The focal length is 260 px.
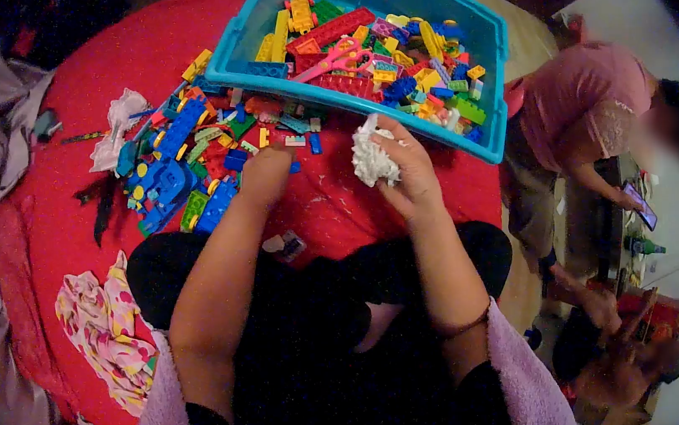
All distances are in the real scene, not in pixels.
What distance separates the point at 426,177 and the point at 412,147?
37 millimetres

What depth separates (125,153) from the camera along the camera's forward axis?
336 mm

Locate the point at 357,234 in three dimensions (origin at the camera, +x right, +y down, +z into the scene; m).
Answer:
(0.031, 0.038, 0.436)

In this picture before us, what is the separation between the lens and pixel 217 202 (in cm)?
37.5

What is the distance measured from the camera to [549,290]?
1.117 meters

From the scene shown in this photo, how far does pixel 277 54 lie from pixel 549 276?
166.7 centimetres

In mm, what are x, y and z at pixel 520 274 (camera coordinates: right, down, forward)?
(1058, 339, 1202)

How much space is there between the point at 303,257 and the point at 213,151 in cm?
23.6

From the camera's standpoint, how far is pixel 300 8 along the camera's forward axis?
0.366m

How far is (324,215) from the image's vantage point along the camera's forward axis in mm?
424

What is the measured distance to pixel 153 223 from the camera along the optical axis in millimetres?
354

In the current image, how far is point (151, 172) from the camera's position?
0.336 meters

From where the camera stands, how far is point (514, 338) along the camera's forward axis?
219 mm

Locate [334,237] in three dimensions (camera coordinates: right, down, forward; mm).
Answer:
(-8, 42, 433)

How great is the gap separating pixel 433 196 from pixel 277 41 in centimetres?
34.7

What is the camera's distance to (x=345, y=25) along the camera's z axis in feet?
1.142

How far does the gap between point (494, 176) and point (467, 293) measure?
11.74 inches

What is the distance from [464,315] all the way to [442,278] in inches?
2.50
